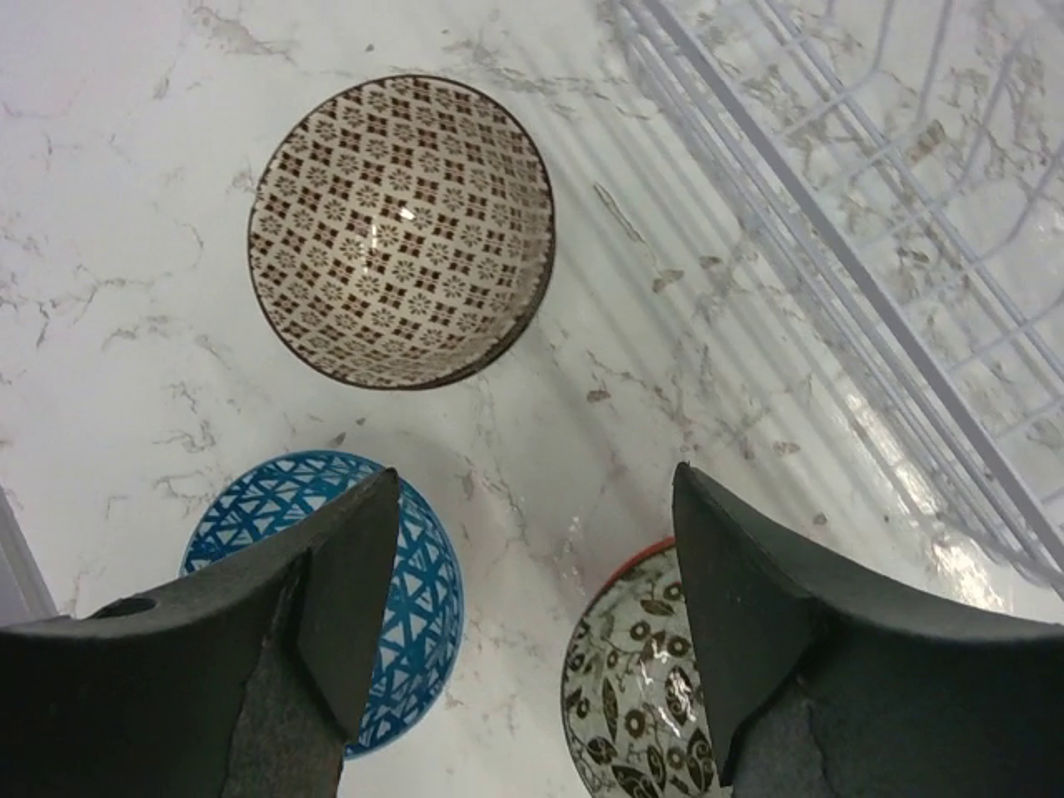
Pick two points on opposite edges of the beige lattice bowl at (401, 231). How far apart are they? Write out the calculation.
Real size ≈ 11.5 cm
Opposite edges: (401, 77), (401, 388)
Size in pixels = 388 - 77 = 311 px
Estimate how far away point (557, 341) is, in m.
0.30
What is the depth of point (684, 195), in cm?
30.0
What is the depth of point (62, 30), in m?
0.36
